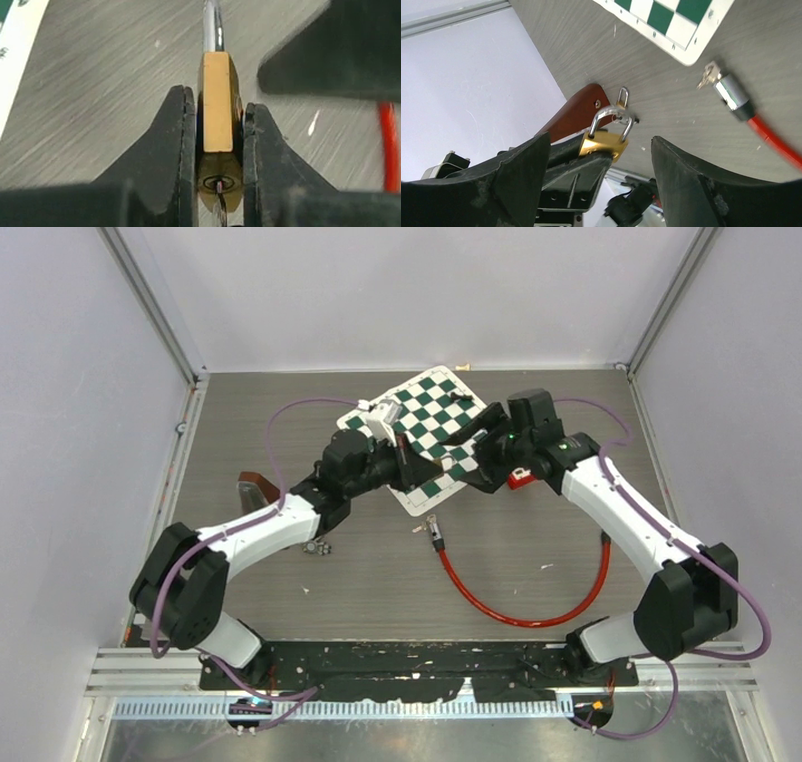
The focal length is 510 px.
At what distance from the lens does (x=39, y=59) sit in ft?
1.08

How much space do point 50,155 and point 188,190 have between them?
0.25 metres

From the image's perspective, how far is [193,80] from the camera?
0.39 metres

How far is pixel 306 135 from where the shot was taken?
0.45 meters

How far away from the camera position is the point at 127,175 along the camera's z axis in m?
0.09

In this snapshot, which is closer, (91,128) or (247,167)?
(247,167)

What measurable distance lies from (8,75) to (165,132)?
0.23 meters

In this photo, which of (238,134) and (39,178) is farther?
(39,178)

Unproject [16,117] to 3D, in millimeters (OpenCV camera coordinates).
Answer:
(-109, 1, 313)

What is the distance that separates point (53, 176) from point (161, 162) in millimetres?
238

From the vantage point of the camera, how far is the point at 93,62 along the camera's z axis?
349mm

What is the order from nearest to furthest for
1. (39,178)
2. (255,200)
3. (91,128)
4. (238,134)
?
(255,200) < (238,134) < (39,178) < (91,128)

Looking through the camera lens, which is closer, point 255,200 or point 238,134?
point 255,200

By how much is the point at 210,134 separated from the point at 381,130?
430 millimetres

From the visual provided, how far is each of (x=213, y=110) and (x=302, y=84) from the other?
0.213ft

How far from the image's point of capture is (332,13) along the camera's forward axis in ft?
0.62

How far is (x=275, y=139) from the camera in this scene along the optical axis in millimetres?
110

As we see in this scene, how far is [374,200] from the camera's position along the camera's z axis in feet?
0.12

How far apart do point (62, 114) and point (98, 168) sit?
0.04m

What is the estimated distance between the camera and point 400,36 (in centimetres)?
18.3

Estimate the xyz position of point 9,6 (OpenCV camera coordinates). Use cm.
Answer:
(-12.0, -6.8, 32.3)

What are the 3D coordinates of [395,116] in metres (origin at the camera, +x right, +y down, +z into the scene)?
(0.209, 0.003, 0.533)

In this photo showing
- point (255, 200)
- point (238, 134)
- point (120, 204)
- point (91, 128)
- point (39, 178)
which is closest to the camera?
point (120, 204)
